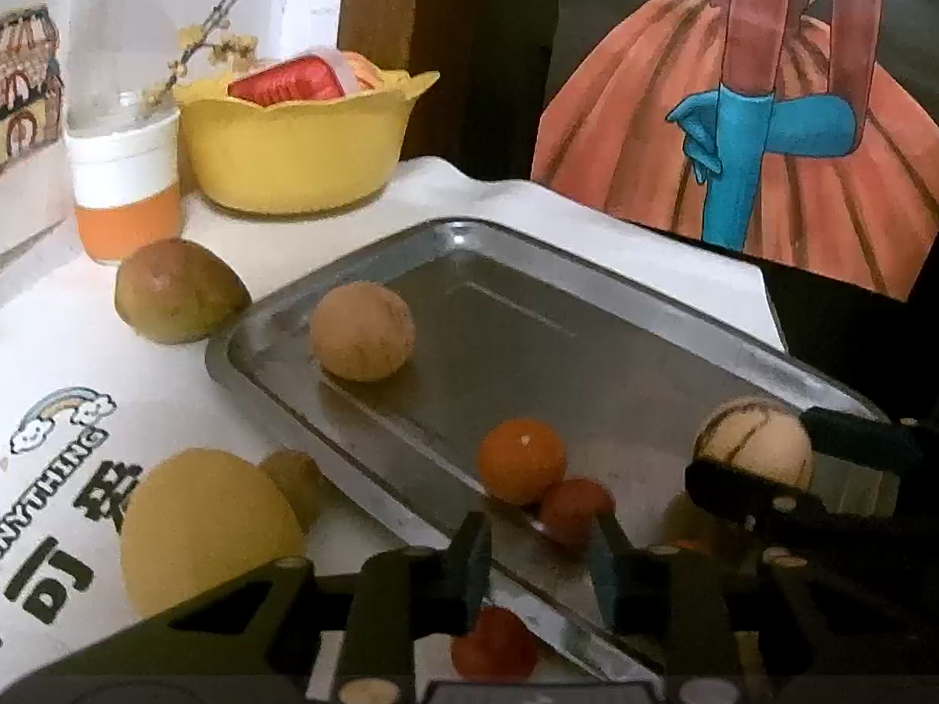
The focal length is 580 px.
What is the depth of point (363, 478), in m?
0.199
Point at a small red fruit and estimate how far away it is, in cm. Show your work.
Location: (574, 509)
Opposite edges: (551, 538), (596, 482)
Size in pixels = √((596 - 551)² + (538 - 482)²) = 72 px
Actual size ≈ 2.6 cm
Depth = focal length × actual size / size in pixels = 580 × 2.6 / 72 = 20.9 cm
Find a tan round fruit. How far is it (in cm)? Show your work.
Location: (363, 341)
Opposite edges: (362, 281), (362, 382)
Size in pixels = 382 - 281 = 101 px
Actual size ≈ 4.5 cm
Depth = focal length × actual size / size in pixels = 580 × 4.5 / 101 = 25.8 cm
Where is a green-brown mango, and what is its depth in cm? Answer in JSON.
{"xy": [179, 290], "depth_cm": 23.5}
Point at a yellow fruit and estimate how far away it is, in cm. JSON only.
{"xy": [211, 532], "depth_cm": 12.8}
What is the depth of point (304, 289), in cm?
28.7
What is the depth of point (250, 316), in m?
0.264
